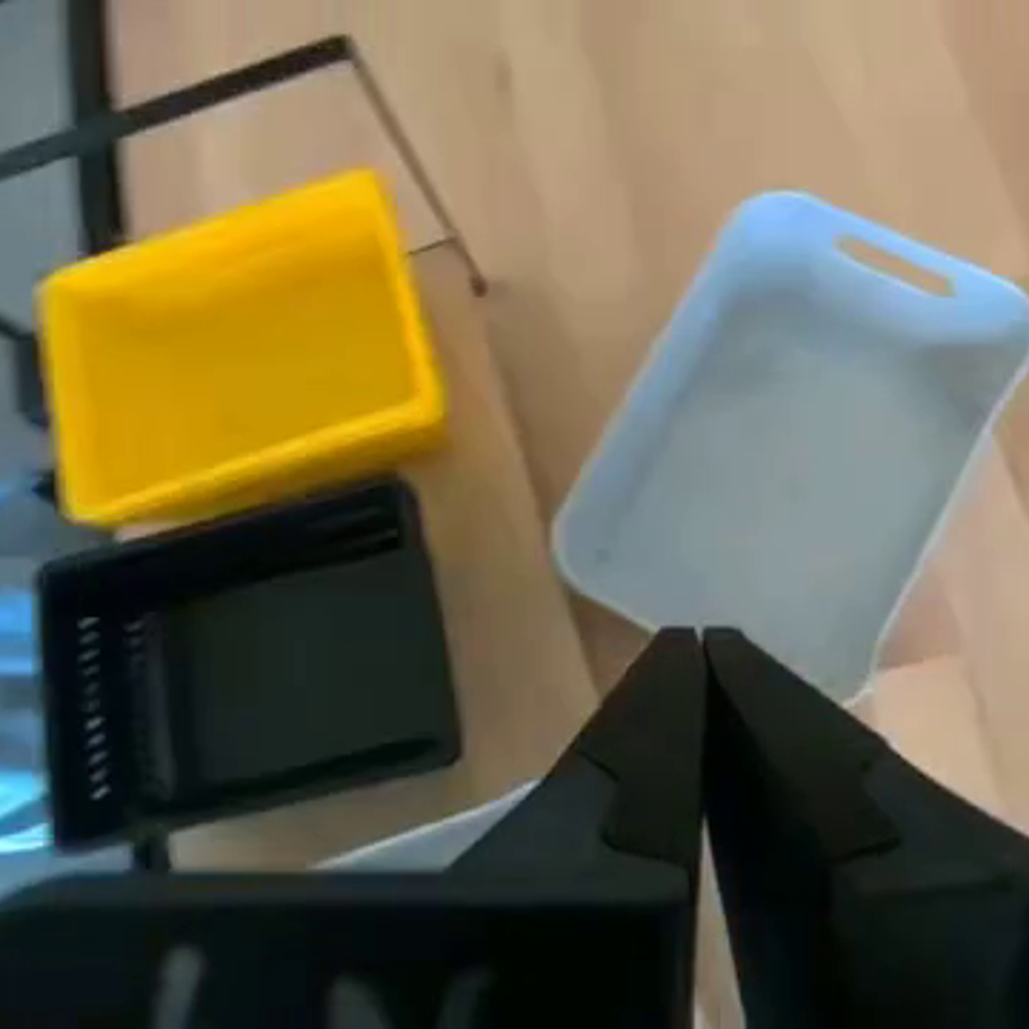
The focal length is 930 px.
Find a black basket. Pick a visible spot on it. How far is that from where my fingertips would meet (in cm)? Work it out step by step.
Where the fingertips would meet: pixel (717, 672), depth ≈ 10.9 cm
Black basket: pixel (247, 687), depth ≈ 40.0 cm
Forward = object depth - fingertip depth = 40.0 - 10.9 = 29.1 cm
Right of the fingertips ≈ -17.4 cm
Down from the fingertips ≈ 5.6 cm
Distance = √(forward² + right² + down²) = √(29.1² + (-17.4)² + 5.6²) = 34.4 cm
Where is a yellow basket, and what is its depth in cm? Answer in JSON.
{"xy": [235, 338], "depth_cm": 43.9}
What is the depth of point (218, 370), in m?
0.435
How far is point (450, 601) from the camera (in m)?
0.419
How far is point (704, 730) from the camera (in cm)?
8.0
